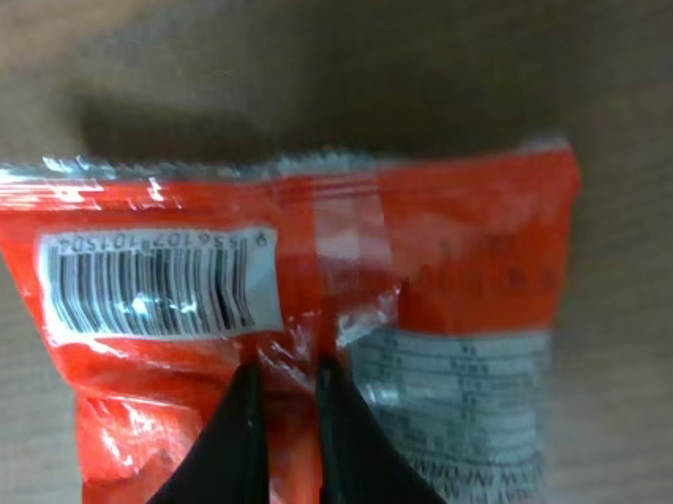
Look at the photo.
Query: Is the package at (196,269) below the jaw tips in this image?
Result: no
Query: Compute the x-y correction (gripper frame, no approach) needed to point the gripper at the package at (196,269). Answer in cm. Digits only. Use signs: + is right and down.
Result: [-1.5, -2.4]
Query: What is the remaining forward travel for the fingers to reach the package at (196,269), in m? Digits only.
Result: 0.009
